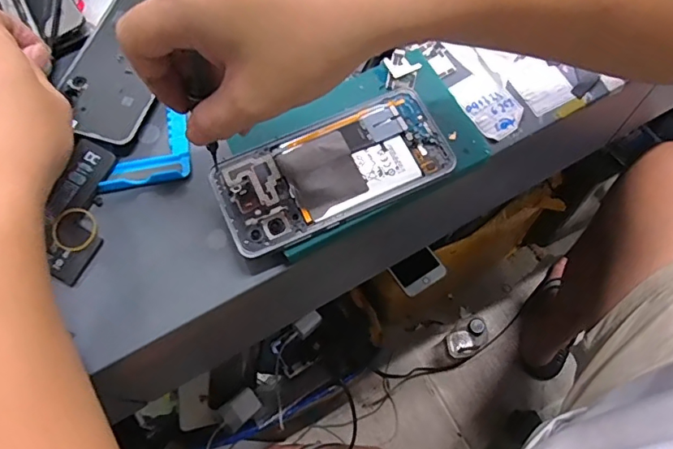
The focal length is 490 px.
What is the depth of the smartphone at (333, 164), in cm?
34.1
